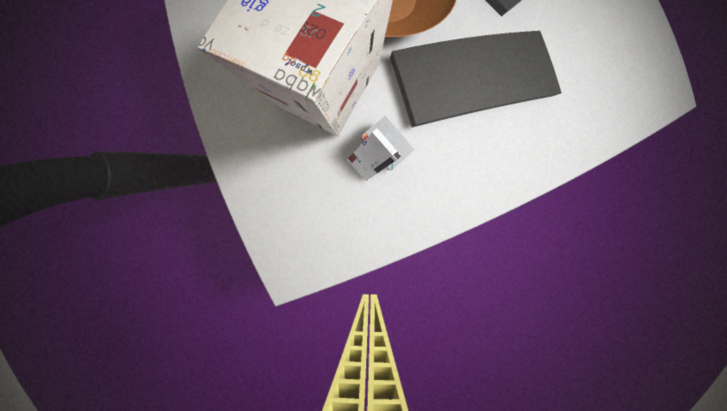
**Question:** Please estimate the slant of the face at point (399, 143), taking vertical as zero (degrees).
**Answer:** 90°.

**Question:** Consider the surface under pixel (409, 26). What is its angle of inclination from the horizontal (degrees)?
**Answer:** 46°.

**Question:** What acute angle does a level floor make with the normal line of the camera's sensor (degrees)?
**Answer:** 82°.

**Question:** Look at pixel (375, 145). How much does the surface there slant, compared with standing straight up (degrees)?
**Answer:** 25°.

